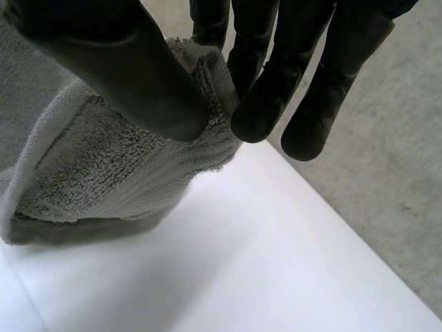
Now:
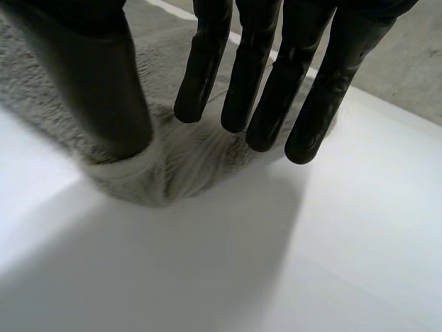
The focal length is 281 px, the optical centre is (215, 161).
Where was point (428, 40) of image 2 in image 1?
[404, 196]
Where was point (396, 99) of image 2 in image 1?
[364, 233]
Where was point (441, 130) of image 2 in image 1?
[391, 280]
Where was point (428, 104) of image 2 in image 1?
[391, 250]
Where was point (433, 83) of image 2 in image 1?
[399, 234]
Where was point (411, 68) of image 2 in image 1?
[383, 213]
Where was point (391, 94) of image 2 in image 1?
[361, 227]
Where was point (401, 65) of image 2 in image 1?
[376, 207]
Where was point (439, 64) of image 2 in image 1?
[408, 220]
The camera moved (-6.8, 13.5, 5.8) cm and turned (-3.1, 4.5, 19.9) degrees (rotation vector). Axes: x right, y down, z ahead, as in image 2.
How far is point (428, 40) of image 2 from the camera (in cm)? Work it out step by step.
In image 1: (404, 196)
Lens distortion: small
With the camera's turn undone = (404, 196) rotated by (3.1, -4.5, -19.9) degrees = (372, 120)
Shift in y = 120 - 40 = 80 px
Pixels from centre = 120 - 161 = -41 px
Depth = (focal length * move down - pixels from centre * move ahead) / shift = (281 * 13.5 - (-41) * 5.8) / 80 = (3793.5 - (-237.8)) / 80 = 4031.3 / 80 = 50.4 cm
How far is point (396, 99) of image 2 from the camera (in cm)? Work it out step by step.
In image 1: (364, 233)
Lens distortion: small
With the camera's turn undone = (364, 233) rotated by (3.1, -4.5, -19.9) degrees = (348, 166)
Shift in y = 166 - 99 = 67 px
Pixels from centre = 166 - 161 = 5 px
Depth = (focal length * move down - pixels from centre * move ahead) / shift = (281 * 13.5 - 5 * 5.8) / 67 = (3793.5 - 29) / 67 = 3764.5 / 67 = 56.2 cm
